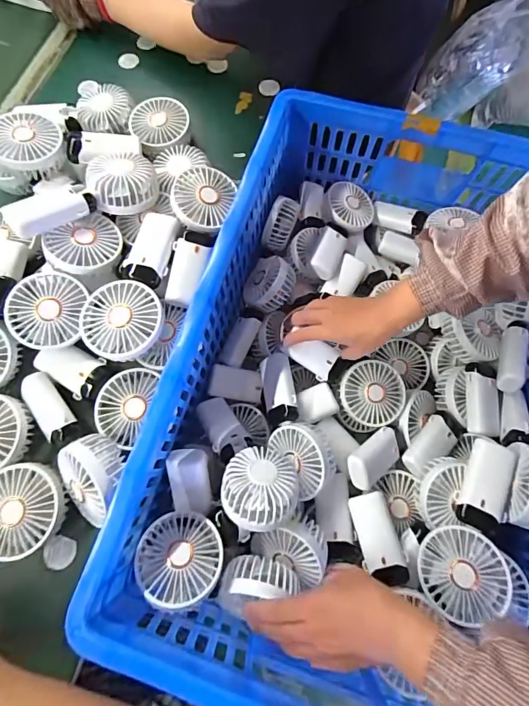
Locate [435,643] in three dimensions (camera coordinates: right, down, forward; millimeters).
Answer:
(138, 227, 362)

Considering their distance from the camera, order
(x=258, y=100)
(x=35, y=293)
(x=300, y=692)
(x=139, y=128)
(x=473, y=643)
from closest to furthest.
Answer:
(x=473, y=643), (x=300, y=692), (x=35, y=293), (x=139, y=128), (x=258, y=100)

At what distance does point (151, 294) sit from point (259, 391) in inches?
8.69

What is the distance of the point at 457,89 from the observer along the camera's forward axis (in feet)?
3.970

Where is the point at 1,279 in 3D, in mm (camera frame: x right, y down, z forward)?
(-300, -88, 448)

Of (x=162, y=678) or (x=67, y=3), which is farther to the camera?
(x=67, y=3)

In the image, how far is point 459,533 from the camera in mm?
473

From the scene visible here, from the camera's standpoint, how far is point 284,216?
1.988 feet

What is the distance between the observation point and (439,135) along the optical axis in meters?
0.496

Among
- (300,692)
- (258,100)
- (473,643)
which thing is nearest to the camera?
(473,643)

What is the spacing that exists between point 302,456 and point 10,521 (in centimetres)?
31.6

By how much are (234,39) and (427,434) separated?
24.40 inches

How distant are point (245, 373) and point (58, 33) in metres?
0.634

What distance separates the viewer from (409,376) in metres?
0.633

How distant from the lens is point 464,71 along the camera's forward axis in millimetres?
1159

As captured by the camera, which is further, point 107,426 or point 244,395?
point 244,395

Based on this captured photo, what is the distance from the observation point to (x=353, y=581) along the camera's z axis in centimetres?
42.7

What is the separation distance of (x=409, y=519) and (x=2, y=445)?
1.577 feet

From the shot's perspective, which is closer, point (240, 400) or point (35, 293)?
point (35, 293)

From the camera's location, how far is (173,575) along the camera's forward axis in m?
0.441

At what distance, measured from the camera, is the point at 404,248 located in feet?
2.090

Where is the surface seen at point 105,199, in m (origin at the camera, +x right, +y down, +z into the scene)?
(-0.197, -0.194, 0.472)

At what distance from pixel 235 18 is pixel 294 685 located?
0.760 meters
